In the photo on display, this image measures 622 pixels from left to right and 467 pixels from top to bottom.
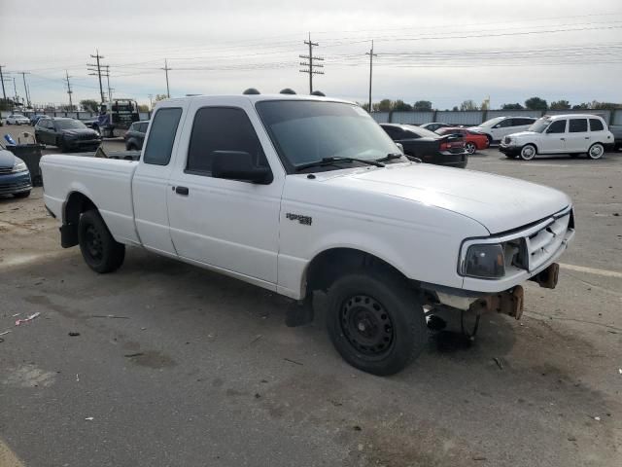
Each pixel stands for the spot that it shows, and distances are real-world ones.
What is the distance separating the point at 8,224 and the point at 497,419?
885 centimetres

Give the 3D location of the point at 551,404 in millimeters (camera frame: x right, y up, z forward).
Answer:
(1547, -1097, 3174)

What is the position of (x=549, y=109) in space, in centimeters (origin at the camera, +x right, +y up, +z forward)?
(1858, 965, 3844)

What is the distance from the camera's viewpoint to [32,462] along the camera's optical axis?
271 cm

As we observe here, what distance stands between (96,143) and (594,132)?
73.3 ft

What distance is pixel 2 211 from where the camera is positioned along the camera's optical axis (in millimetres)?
10078

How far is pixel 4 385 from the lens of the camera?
3484 millimetres

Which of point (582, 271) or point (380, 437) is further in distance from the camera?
point (582, 271)

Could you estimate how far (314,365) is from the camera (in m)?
3.71

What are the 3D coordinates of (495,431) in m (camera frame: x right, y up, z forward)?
(1.09, -1.17, 2.91)

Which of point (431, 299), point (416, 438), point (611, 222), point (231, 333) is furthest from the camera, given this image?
point (611, 222)

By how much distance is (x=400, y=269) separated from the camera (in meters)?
3.09

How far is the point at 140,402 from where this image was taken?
325 centimetres

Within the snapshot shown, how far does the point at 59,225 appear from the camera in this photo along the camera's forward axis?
8.71 meters

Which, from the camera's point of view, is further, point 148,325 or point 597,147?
point 597,147

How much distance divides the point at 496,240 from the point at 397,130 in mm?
10363

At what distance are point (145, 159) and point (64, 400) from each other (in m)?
2.44

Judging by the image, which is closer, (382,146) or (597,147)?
(382,146)

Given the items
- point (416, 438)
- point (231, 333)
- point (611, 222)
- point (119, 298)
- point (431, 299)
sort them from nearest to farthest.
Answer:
point (416, 438), point (431, 299), point (231, 333), point (119, 298), point (611, 222)

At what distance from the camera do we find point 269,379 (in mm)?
3518

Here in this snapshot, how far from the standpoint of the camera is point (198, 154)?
14.4 feet

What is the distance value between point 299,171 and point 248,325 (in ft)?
5.11

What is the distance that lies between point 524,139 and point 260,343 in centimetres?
1842
